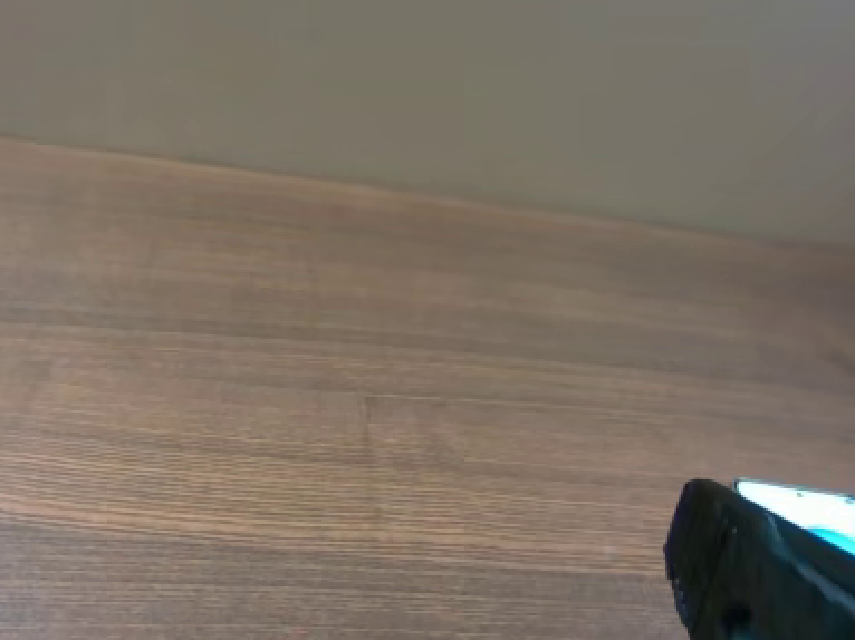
Q: from the fingertips, is the phone under 170 mm away
Options: Yes | No
A: No
